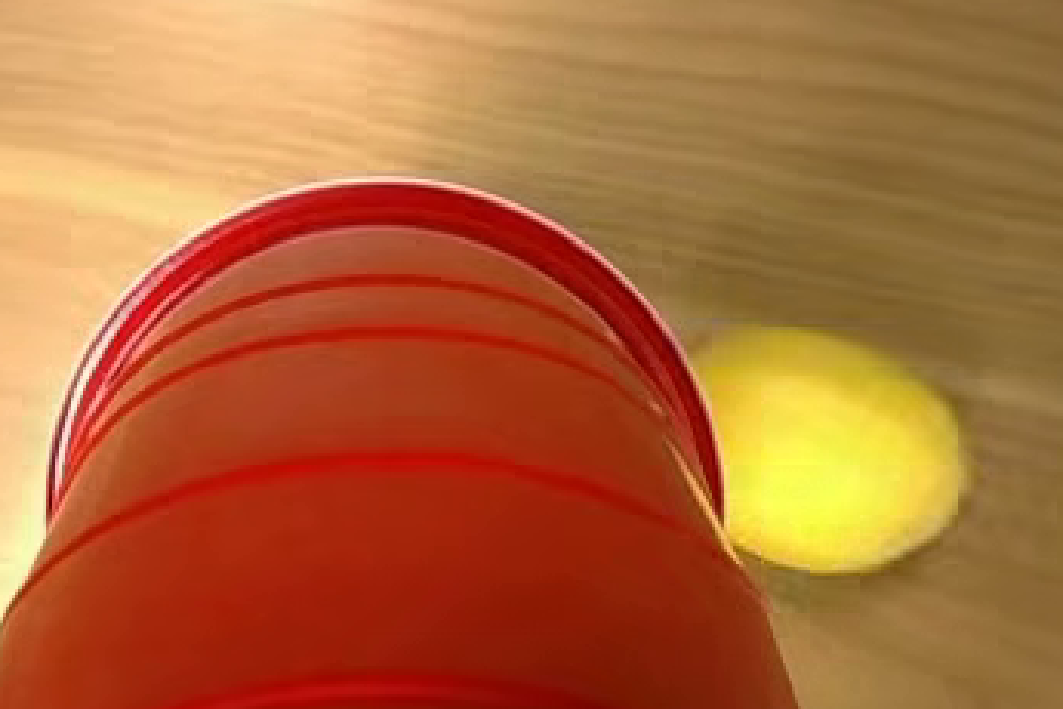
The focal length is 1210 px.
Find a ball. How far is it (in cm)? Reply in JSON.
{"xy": [830, 451], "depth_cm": 25.4}
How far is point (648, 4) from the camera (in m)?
0.27
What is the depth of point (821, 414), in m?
0.26
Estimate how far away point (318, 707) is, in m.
0.07
